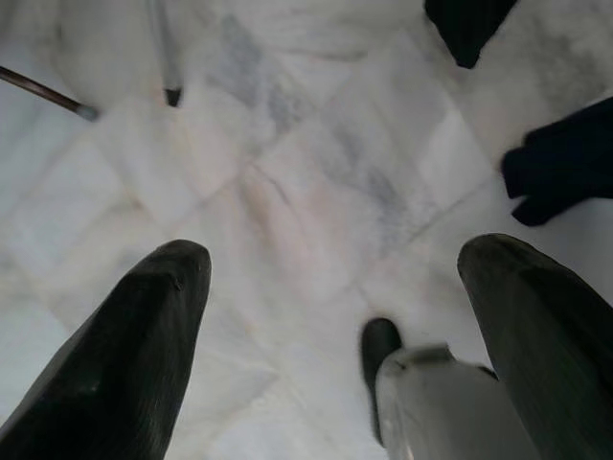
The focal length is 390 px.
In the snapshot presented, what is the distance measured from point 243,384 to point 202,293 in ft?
2.00

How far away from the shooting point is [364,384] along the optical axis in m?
0.63

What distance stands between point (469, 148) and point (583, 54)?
25.3 cm

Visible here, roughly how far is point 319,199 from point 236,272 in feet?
0.62

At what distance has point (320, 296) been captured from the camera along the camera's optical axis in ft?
2.14

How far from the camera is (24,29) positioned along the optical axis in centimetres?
86.5

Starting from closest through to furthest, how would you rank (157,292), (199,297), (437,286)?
(157,292), (199,297), (437,286)

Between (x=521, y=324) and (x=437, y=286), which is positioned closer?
(x=521, y=324)

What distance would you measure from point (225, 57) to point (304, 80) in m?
0.16

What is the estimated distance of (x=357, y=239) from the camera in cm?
65.8

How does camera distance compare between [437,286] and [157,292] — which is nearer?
[157,292]

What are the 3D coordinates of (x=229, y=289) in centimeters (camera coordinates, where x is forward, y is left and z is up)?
(67.1, 13.9, -10.2)

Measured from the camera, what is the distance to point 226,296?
0.67m

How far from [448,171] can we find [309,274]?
291mm

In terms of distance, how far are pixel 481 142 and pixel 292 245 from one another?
0.36m

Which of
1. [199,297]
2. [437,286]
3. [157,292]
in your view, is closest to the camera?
[157,292]

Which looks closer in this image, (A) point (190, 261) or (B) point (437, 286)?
(A) point (190, 261)

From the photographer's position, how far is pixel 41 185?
0.79 m

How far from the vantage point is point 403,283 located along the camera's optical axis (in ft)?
2.10

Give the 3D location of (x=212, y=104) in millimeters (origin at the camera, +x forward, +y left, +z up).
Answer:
(718, 180, 231)

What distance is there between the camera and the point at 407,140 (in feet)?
2.20

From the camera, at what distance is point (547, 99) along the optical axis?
65.7cm

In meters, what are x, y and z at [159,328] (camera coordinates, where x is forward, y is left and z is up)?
(0.065, 0.025, -0.016)
